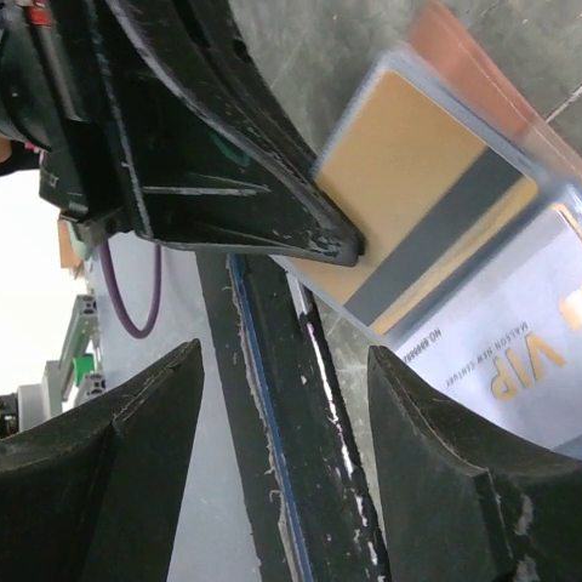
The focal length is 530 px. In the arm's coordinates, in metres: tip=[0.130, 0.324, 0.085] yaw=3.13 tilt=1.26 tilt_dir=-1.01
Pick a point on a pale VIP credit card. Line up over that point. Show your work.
Pale VIP credit card: at (541, 346)
Going straight down, the gripper lands at: (445, 347)
Gap right in the image ≈ 0.035 m
Gap up in the image ≈ 0.001 m
Image right, in the arm's axes = (cos(yaw), sin(yaw)) = (cos(3.13), sin(3.13)) = (-1.000, 0.012)
Image up, in the arm's axes = (-sin(yaw), cos(yaw)) = (-0.012, -1.000)
Move = gap right * image right + gap up * image up = 0.035 * (-1.000, 0.012) + 0.001 * (-0.012, -1.000) = (-0.035, -0.001) m
Target = tip + move = (0.130, 0.324) + (-0.035, -0.001) = (0.095, 0.323) m
Distance to move = sqrt((-0.035)^2 + (-0.001)^2) = 0.035 m
Lined up before moving (within 0.02 m)? 0.035 >= 0.02, so no
